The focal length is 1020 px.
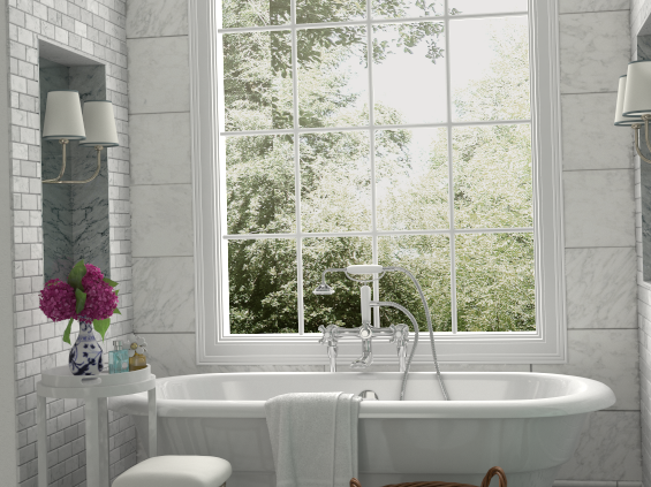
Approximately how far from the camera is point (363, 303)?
190 inches

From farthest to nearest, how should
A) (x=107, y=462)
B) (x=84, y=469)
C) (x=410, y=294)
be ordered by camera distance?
(x=410, y=294) > (x=84, y=469) > (x=107, y=462)

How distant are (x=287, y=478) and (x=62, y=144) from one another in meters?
1.73

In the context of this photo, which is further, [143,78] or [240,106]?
[240,106]

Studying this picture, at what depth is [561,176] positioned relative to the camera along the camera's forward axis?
4.80m

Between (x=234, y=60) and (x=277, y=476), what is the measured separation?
7127 mm

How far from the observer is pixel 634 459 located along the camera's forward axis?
4.77 meters

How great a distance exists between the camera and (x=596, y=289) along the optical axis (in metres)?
4.79

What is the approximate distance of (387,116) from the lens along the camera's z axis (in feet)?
33.1

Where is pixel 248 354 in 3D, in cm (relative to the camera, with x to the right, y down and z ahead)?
(-38, 55, 512)

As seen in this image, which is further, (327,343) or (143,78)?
(143,78)

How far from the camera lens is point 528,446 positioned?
3888 millimetres

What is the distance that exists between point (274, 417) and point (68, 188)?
68.4 inches

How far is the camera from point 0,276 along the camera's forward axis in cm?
405

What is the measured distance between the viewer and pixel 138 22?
5.20m

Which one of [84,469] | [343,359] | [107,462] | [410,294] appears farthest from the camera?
[410,294]

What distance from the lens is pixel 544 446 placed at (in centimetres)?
392

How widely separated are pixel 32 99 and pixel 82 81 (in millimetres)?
777

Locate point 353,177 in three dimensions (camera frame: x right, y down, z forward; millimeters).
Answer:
(277, -655, 10163)

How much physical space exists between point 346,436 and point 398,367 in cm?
116

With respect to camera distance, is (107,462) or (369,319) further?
(369,319)

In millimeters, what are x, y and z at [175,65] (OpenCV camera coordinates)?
(-755, -902, 5165)

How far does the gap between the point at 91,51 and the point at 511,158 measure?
5.84 metres
